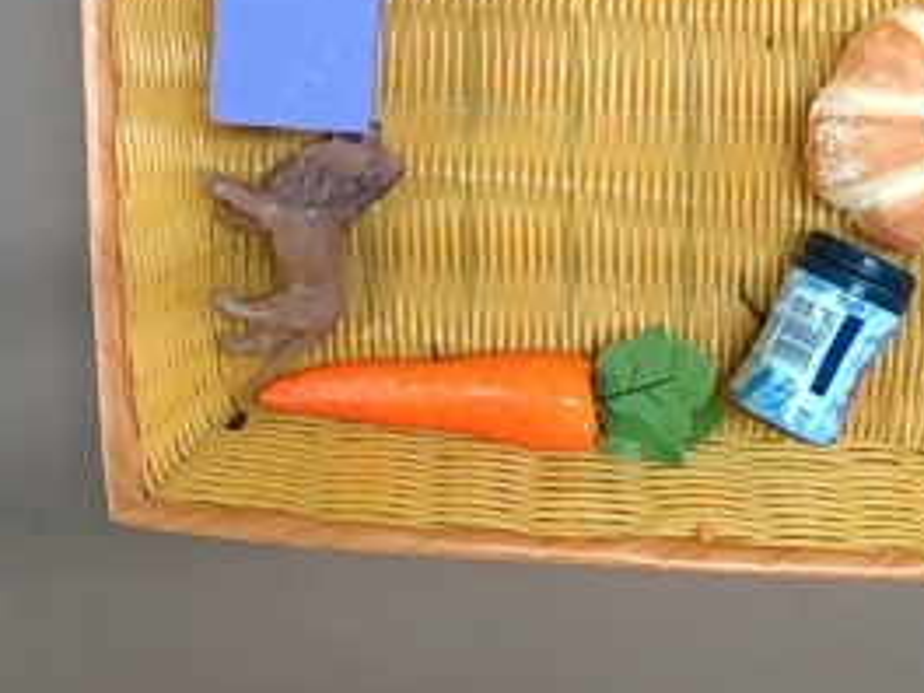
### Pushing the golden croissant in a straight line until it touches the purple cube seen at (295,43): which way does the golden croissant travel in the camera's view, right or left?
Left.

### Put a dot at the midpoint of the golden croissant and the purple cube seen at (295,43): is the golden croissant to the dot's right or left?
Right.

